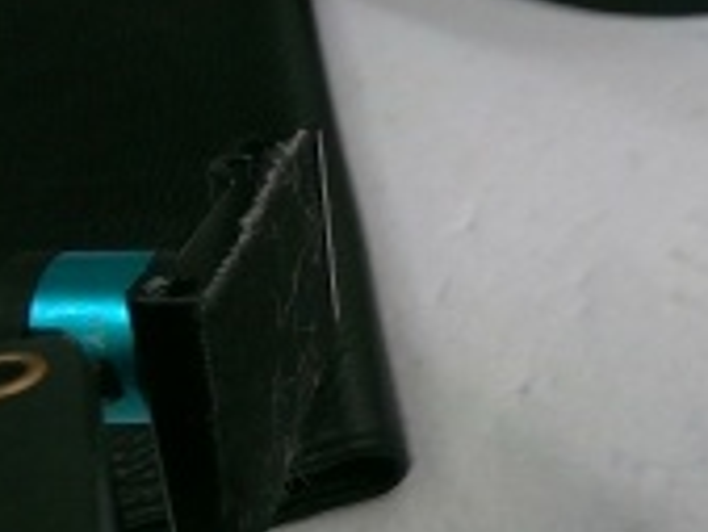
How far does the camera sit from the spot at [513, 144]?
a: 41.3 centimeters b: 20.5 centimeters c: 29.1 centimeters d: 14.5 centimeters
b
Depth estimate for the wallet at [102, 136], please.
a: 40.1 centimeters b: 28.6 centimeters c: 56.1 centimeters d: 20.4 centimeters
d
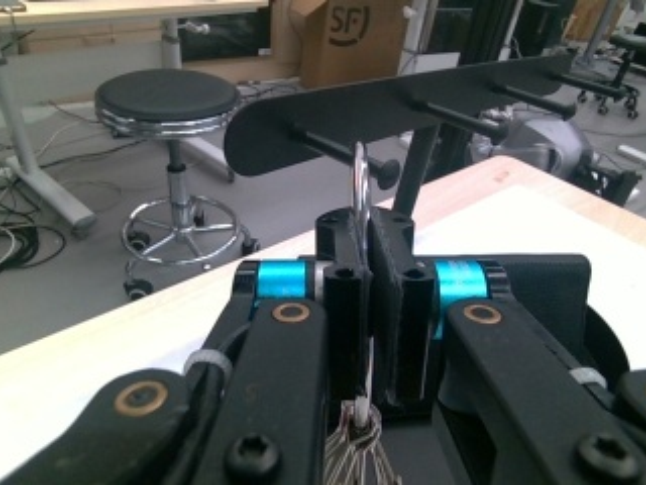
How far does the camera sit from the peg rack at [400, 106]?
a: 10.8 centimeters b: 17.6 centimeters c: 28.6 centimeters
b
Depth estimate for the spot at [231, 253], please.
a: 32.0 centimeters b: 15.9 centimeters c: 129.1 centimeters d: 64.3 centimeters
c
